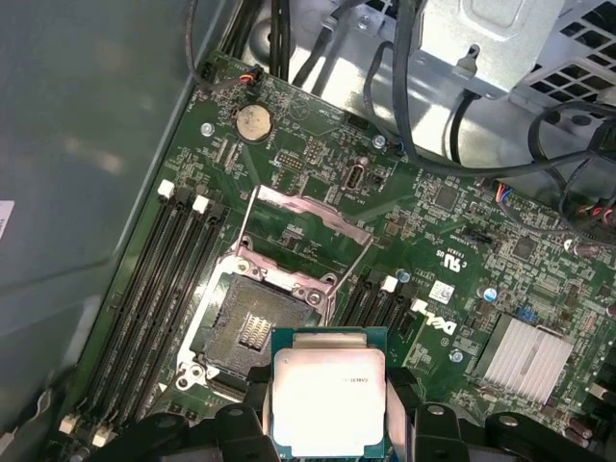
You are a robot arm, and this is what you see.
| camera-to-point x=291, y=144 distance | 227 mm |
| camera-to-point x=182, y=314 distance | 230 mm |
| camera-to-point x=491, y=316 distance | 240 mm |
| camera-to-point x=95, y=192 distance | 173 mm |
